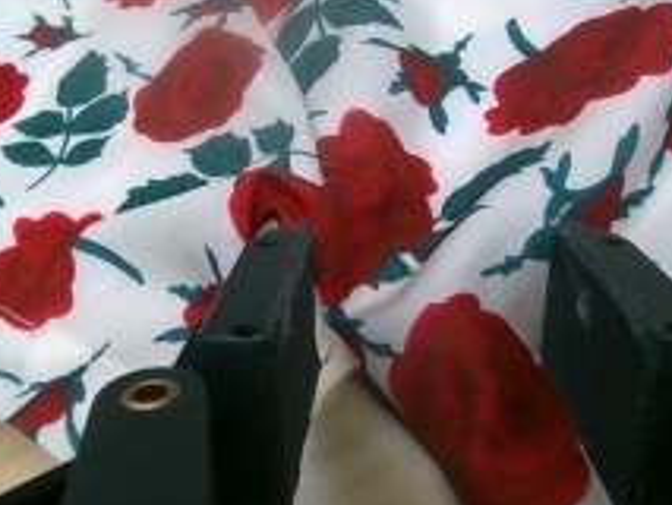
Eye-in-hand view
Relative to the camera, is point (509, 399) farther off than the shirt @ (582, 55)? no
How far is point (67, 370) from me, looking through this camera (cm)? 13.0 centimeters
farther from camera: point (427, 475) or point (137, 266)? point (137, 266)
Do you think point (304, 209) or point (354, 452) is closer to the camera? point (354, 452)
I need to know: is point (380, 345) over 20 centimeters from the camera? no
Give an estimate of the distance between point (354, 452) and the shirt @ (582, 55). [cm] 9.7 centimeters
